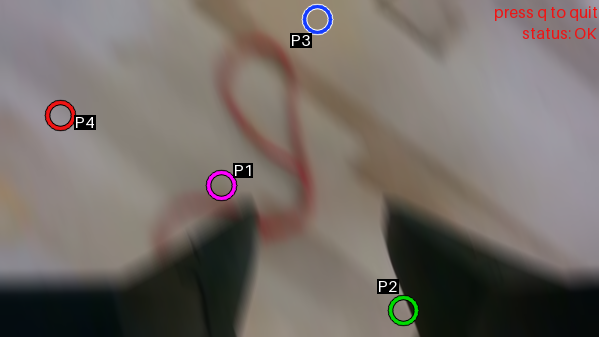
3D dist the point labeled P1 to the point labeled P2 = 0.100 m
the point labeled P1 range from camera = 0.137 m
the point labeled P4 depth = 0.142 m
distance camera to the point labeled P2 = 0.137 m
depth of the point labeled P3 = 0.122 m
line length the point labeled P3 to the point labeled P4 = 0.126 m
